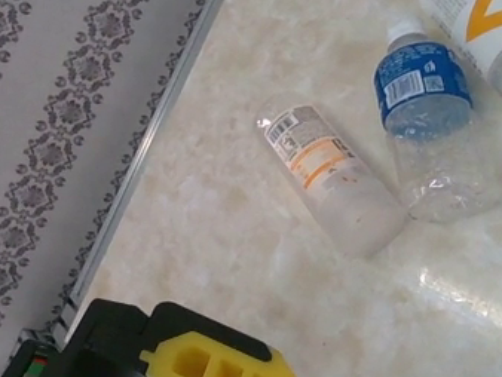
Suppose a fan blew on the blue-labelled bottle near column 444, row 172 from the side that faces the centre of the picture. Which way would it get pushed, left or right?
right

Is the blue-labelled bottle near column 444, row 172's pixel x-coordinate less than half the image width?
no

